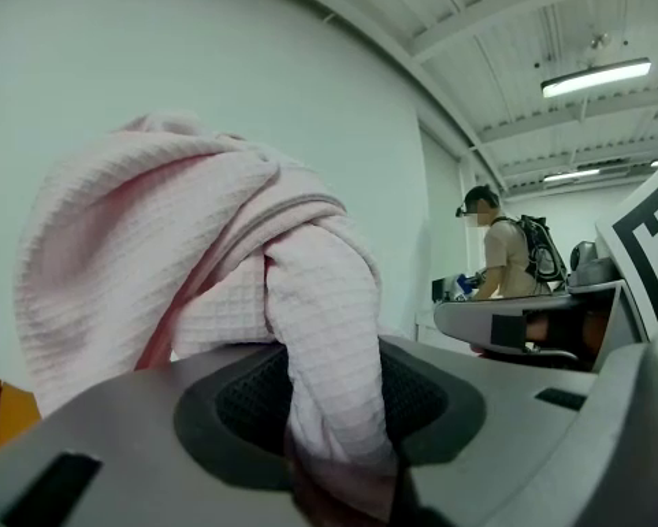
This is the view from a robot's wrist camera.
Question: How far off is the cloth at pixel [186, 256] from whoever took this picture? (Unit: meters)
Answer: 0.075

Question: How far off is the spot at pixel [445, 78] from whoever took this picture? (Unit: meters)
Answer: 1.283

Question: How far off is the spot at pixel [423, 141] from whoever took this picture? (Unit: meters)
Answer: 1.721

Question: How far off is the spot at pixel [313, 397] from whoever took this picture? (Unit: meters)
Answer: 0.078

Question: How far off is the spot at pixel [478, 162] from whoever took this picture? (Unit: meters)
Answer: 2.544

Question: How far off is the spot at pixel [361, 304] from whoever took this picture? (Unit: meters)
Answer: 0.085

